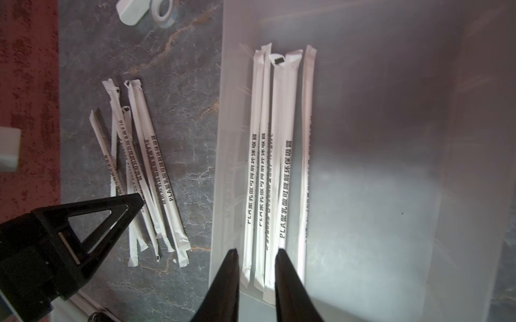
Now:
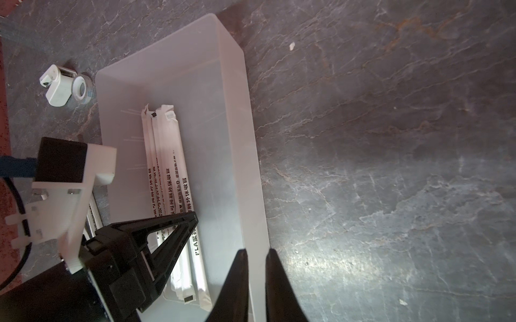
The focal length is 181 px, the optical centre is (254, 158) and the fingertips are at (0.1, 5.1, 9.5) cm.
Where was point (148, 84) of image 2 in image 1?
[271, 14]
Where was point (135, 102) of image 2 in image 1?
[252, 38]
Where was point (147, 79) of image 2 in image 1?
[275, 6]
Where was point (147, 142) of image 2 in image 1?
[256, 97]
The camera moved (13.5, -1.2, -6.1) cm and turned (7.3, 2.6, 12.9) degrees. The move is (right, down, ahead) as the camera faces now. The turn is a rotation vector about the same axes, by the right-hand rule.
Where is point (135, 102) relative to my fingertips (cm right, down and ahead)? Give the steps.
Same point in image 1: (252, 38)
Lens distortion: small
Corrected for the turn = (252, 38) rotated by (-7.3, -2.6, -12.9) degrees = (222, 72)
Parallax in x = 222 − 135 = 87 px
Pixels from centre = 222 − 254 = -32 px
Depth = (focal length × move right − pixels from centre × move ahead) / parallax = (181 × 13.5 − (-32) × (-6.1)) / 87 = (2443.5 − 195.2) / 87 = 2248.3 / 87 = 25.8 cm
Right of the camera ≈ -17.1 cm
Down from the camera ≈ -7.4 cm
From the fingertips = (right, down, depth) − fingertips = (-17.1, -7.4, 25.8) − (0.1, 5.1, 9.5) = (-17.2, -12.5, 16.3) cm
Between the fingers? no
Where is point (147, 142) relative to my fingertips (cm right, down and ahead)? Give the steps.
Same point in image 1: (256, 97)
Lens distortion: small
Corrected for the turn = (256, 97) rotated by (-7.3, -2.6, -12.9) degrees = (237, 123)
Parallax in x = 237 − 147 = 90 px
Pixels from centre = 237 − 254 = -17 px
Depth = (focal length × move right − pixels from centre × move ahead) / parallax = (181 × 13.5 − (-17) × (-6.1)) / 90 = (2443.5 − 103.7) / 90 = 2339.8 / 90 = 26.0 cm
Right of the camera ≈ -15.5 cm
Down from the camera ≈ -2.1 cm
From the fingertips = (right, down, depth) − fingertips = (-15.5, -2.1, 26.0) − (0.1, 5.1, 9.5) = (-15.6, -7.2, 16.5) cm
Between the fingers? no
